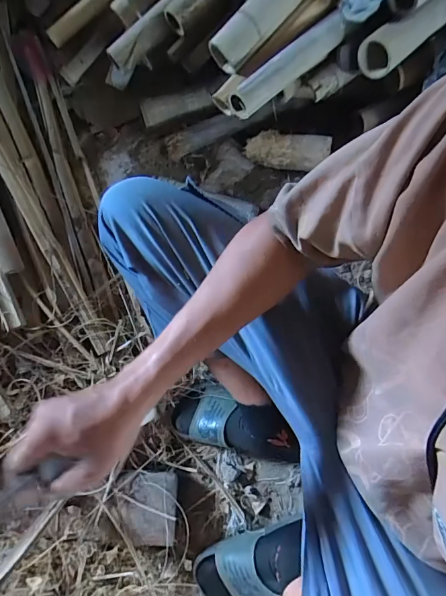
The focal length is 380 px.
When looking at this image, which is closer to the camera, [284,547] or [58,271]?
[284,547]

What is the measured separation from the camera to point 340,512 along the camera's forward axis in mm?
424

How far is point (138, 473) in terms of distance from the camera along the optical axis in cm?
71.0

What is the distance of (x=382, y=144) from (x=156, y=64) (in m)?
0.804

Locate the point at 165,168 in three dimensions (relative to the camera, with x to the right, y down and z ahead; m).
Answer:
(-0.142, -0.319, 0.934)

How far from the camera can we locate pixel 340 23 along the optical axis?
2.355 feet

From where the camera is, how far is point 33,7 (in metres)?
1.021

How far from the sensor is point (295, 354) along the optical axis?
19.24 inches

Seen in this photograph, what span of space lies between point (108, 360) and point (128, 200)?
1.239 ft

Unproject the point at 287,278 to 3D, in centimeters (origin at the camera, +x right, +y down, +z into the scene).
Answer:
(7.3, -2.2, 42.8)

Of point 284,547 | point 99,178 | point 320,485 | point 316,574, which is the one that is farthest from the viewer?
point 99,178

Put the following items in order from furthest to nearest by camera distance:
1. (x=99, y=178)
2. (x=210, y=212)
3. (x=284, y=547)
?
(x=99, y=178) > (x=284, y=547) > (x=210, y=212)

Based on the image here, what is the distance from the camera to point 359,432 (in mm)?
401

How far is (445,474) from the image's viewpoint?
0.854 feet

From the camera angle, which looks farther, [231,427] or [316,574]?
[231,427]

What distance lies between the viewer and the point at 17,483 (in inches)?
13.60

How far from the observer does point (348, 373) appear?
0.472m

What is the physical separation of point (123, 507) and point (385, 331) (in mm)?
599

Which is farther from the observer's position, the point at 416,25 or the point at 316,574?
the point at 416,25

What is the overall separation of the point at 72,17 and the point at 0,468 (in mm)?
955

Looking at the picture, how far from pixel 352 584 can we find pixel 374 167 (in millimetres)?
400

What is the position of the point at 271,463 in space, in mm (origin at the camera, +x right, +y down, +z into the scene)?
(93, 320, 732)

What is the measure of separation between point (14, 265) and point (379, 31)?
32.33 inches
